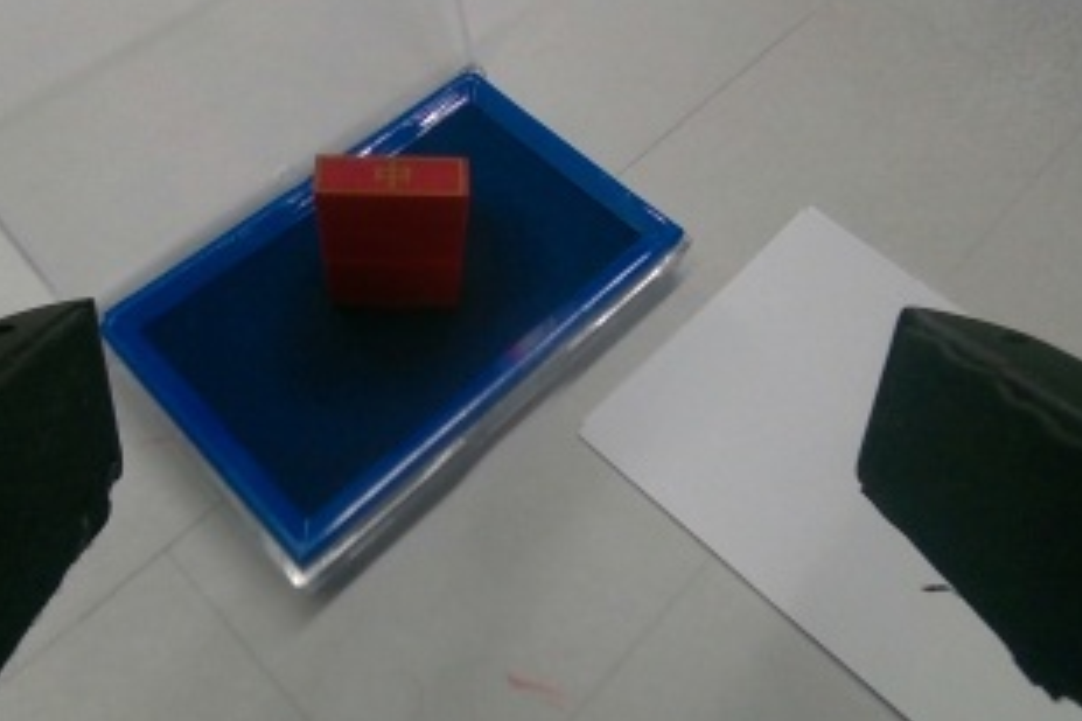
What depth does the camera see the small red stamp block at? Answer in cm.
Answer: 17 cm.
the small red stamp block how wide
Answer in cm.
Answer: 3 cm.
